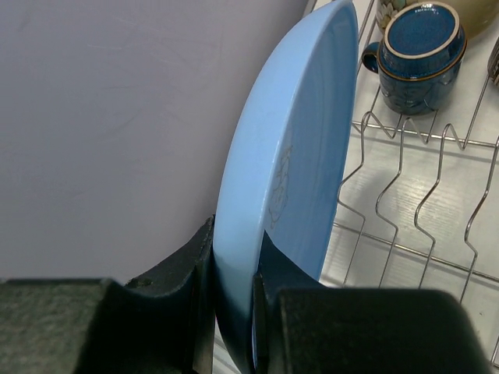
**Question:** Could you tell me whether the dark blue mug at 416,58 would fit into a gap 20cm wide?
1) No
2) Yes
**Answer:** 2) Yes

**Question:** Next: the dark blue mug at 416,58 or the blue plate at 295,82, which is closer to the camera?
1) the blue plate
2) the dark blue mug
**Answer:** 1) the blue plate

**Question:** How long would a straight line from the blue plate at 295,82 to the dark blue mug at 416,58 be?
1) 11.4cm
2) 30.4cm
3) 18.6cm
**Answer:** 3) 18.6cm

